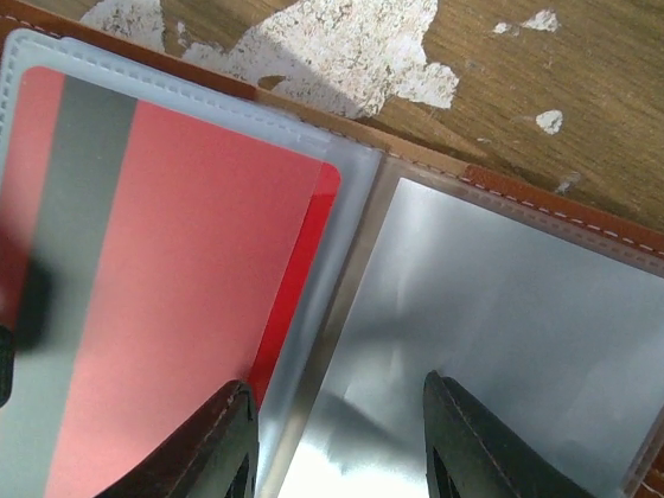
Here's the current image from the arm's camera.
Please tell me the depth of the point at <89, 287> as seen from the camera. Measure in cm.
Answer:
8.7 centimeters
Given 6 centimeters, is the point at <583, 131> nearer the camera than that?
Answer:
No
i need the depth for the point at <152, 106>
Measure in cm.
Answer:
8.1 centimeters
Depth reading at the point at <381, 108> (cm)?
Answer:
9.3 centimeters
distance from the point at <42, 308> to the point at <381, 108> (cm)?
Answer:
7.5 centimeters
